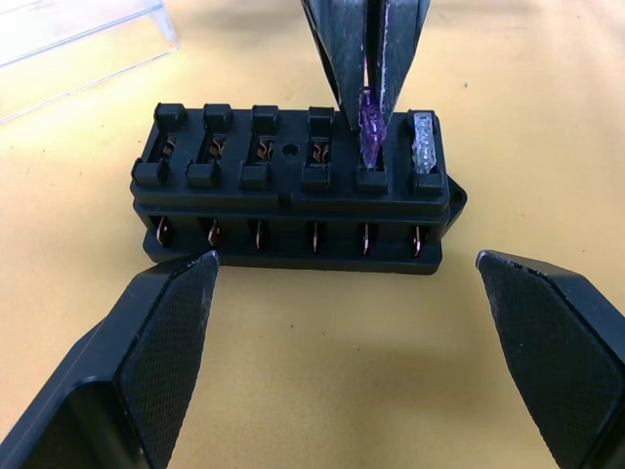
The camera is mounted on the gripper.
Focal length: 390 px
**Question:** Give me the depth of the purple fuse near (371, 121). In inches, please. Leave out the unit.
**Answer:** 3.9

**Question:** So is the point at (298, 171) further from the camera than 3 inches, would you say? Reply YES or NO.
**Answer:** YES

**Question:** Tell me the distance between the camera and the fuse box near (292, 191). In inches, please. Leave out the unit.
**Answer:** 4.1

**Question:** How far is the fuse box near (292, 191) from the point at (566, 420) in inches? Leave out the unit.
**Answer:** 3.0

**Question:** Depth of the point at (585, 66) from the viewer in inches? Leave out the unit.
**Answer:** 6.6

**Question:** Given 6 inches, is the point at (522, 325) nearer the camera than that? Reply YES or NO.
**Answer:** YES

